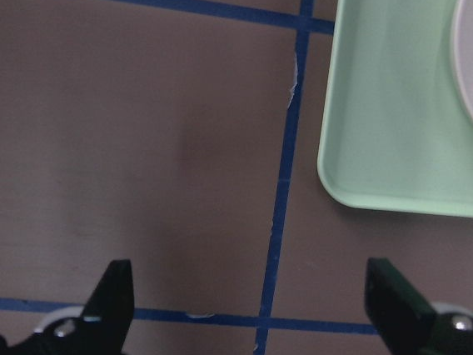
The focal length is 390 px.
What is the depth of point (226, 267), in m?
0.307
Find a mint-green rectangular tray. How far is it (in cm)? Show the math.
Position in the image: (399, 149)
Edges: (326, 96), (459, 96)
Apparent size = 459 − 326 = 133 px
Actual size ≈ 10.5 cm
Distance = focal length × actual size / apparent size = 390 × 10.5 / 133 = 30.8 cm
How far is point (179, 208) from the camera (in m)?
0.296
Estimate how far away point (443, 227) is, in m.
0.318
